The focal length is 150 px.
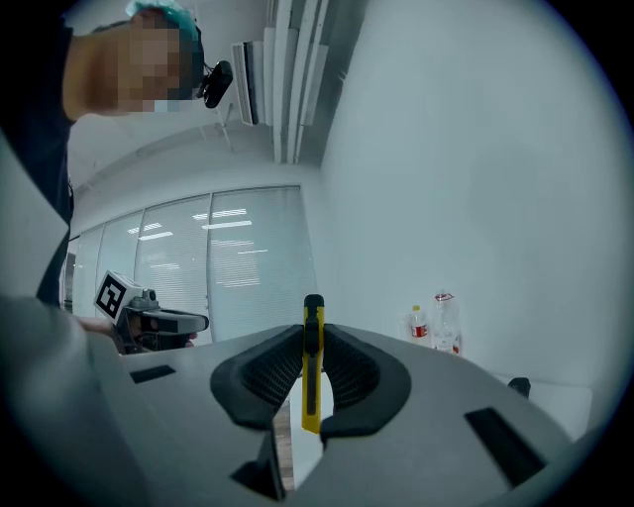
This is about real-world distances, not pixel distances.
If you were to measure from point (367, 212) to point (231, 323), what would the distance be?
5.071 ft

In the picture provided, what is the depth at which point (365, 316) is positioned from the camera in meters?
1.03

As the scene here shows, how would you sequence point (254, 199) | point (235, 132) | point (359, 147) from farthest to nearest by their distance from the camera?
point (235, 132) > point (254, 199) > point (359, 147)

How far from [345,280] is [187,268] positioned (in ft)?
5.44

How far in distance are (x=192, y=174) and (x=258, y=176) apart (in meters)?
0.99

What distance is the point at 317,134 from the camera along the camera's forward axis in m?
1.84

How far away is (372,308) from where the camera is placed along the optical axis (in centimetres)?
92.9

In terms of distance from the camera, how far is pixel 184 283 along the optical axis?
1.27 m

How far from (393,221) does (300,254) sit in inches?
41.17

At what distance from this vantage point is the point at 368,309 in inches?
38.87

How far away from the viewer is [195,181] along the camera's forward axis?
1.57 meters

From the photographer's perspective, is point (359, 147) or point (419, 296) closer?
point (419, 296)

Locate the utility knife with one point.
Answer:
(313, 366)

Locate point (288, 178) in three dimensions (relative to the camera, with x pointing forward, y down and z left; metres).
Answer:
(1.776, -0.931, 0.354)

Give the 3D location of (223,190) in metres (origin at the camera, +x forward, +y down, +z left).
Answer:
(1.587, -0.751, 1.140)

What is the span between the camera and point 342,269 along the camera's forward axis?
1.43m

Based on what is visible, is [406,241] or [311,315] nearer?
[311,315]

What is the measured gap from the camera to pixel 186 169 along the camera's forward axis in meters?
1.59
